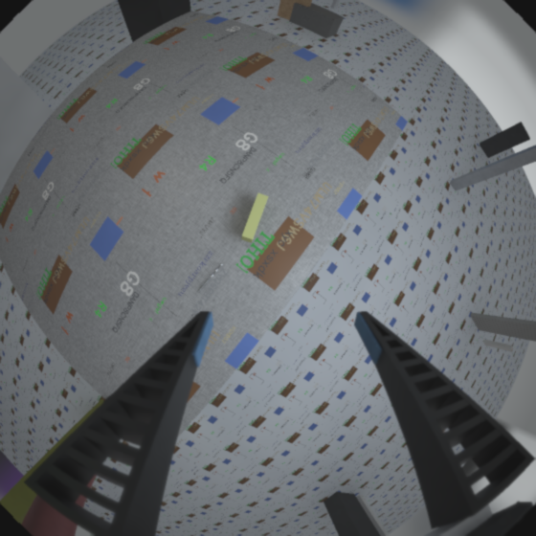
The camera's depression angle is 82 degrees.
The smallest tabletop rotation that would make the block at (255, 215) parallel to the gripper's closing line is 72 degrees.
